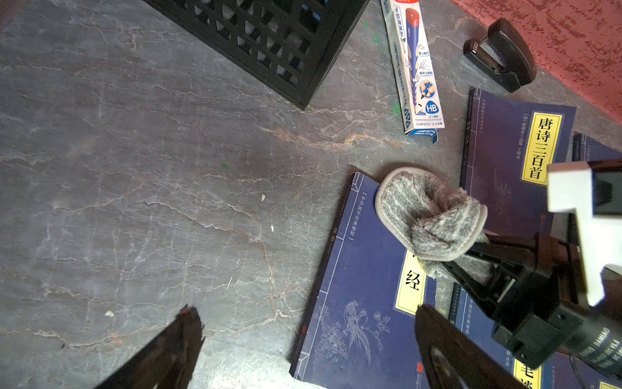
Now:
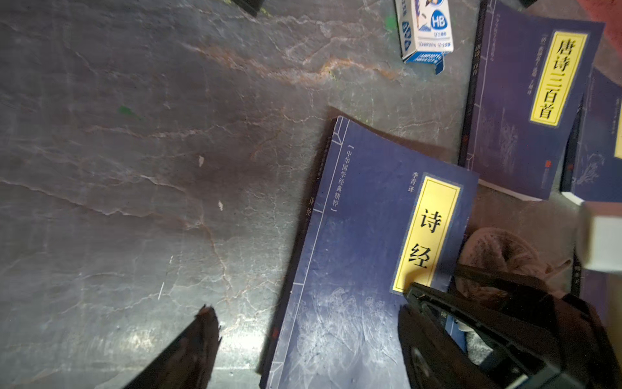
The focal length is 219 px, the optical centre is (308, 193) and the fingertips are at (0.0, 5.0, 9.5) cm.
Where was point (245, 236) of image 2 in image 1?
[286, 252]
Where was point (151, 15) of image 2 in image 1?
[244, 112]
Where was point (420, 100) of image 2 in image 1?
[420, 162]
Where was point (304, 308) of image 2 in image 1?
[327, 313]
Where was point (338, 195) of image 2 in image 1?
[354, 227]
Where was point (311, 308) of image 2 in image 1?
[332, 314]
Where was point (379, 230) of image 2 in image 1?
[384, 257]
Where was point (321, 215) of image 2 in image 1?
[341, 241]
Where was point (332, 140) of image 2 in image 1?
[351, 188]
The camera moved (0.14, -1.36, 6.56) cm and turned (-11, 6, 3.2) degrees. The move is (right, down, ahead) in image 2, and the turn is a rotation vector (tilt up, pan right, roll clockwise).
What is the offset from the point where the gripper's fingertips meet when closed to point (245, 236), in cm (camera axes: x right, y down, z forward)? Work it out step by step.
In image 1: (286, 252)
Lens distortion: small, but non-square pixels can throw off triangulation
Depth by eye ≈ 14.9 cm
Right of the camera = (x - centre x) · depth / focal length = (245 - 308) · 14.9 / 219 = -4.3 cm
Down from the camera = (y - centre y) · depth / focal length = (236 - 193) · 14.9 / 219 = 2.9 cm
From the fingertips = (right, down, depth) - fingertips = (-4.3, 2.9, 14.9) - (0.0, 5.0, 9.5) = (-4.3, -2.1, 5.4) cm
Would the fingertips close on that exact spot? no
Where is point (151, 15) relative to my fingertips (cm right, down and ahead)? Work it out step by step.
In image 1: (244, 112)
Lens distortion: small
Corrected for the turn = (244, 112) rotated by (11, -6, -3.2) degrees = (204, 60)
Shift in x = 204 - 151 = 53 px
Pixels from centre = 204 - 308 = -104 px
Depth = (focal length · move right - pixels from centre · move ahead) / shift = (219 · 0.14 - (-104) · 6.56) / 53 = (30.66 - (-682.24)) / 53 = 712.9 / 53 = 13.5 cm
Right of the camera ≈ -9.7 cm
Down from the camera ≈ -10.3 cm
From the fingertips = (right, down, depth) - fingertips = (-9.7, -10.3, 13.5) - (0.0, 5.0, 9.5) = (-9.7, -15.3, 4.0) cm
Would the fingertips close on that exact spot? no
